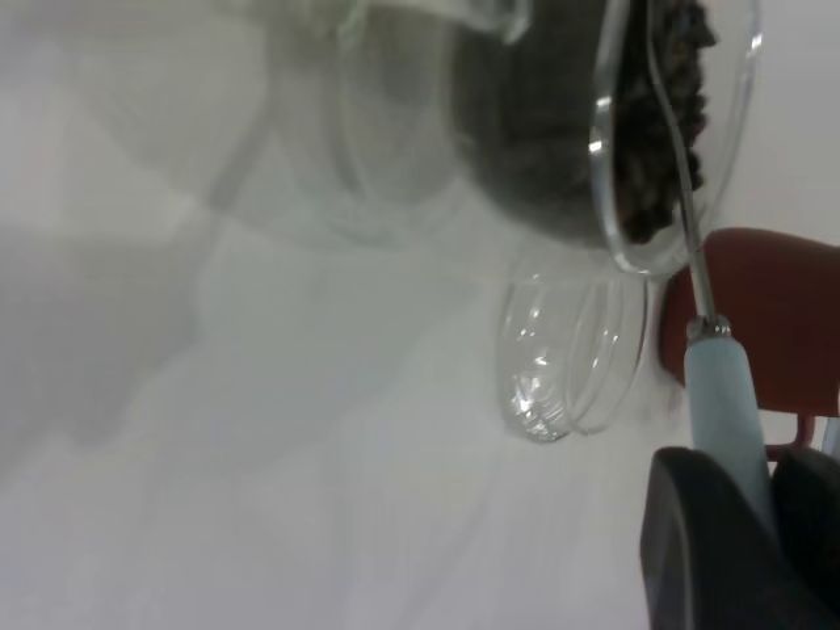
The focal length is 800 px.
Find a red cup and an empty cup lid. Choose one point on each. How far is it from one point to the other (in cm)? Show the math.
Red cup: at (769, 302), depth ≈ 38.0 cm
Empty cup lid: at (571, 356), depth ≈ 34.9 cm
Difference across the image ≈ 10.1 cm
Depth difference = 38.0 − 34.9 = 3.1 cm
Distance = √(difference across the image² + depth difference²) = √(10.1² + 3.1²) = 10.6 cm
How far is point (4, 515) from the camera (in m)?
0.160
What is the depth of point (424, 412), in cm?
27.0
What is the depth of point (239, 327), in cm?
19.8
